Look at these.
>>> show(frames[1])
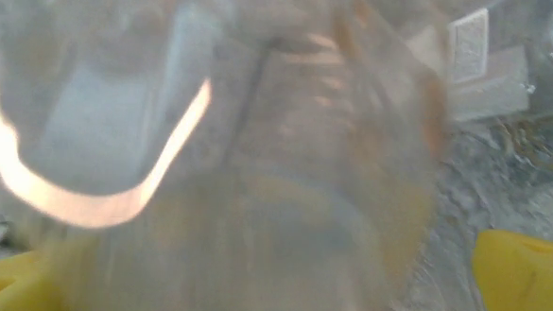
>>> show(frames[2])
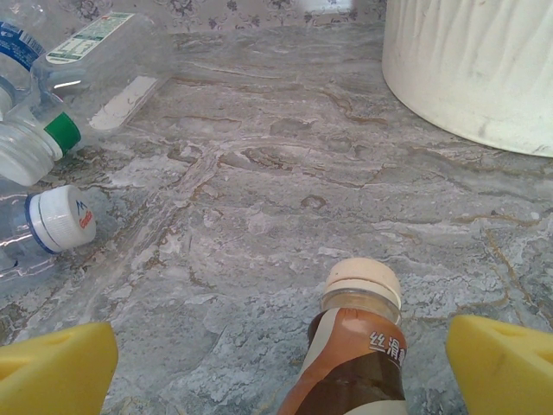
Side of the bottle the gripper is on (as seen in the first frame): left
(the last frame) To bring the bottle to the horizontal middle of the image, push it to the right.
